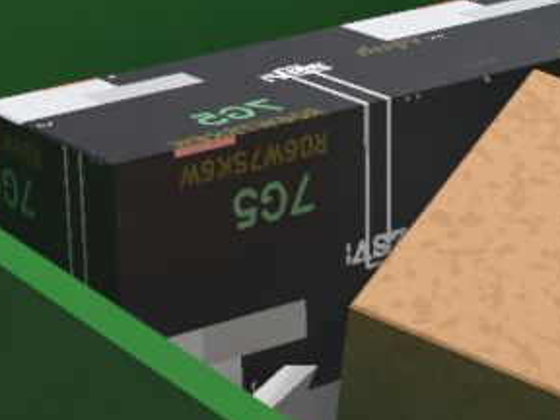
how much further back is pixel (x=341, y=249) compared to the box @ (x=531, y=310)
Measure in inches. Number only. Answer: 4.8
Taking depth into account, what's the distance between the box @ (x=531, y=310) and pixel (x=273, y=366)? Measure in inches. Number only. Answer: 5.3
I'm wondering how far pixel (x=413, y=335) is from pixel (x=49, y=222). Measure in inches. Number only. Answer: 5.8
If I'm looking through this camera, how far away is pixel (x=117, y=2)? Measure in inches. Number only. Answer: 32.0
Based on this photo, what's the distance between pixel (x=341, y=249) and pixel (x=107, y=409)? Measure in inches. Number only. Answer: 6.0
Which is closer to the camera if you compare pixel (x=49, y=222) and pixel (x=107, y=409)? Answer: pixel (x=107, y=409)
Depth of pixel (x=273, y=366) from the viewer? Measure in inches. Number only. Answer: 26.0
